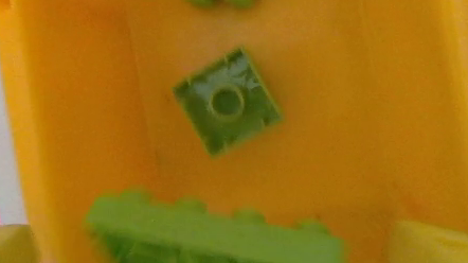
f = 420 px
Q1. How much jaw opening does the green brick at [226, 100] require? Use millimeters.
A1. roughly 30 mm

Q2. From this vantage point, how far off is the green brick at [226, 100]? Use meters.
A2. I'd say 0.158 m.

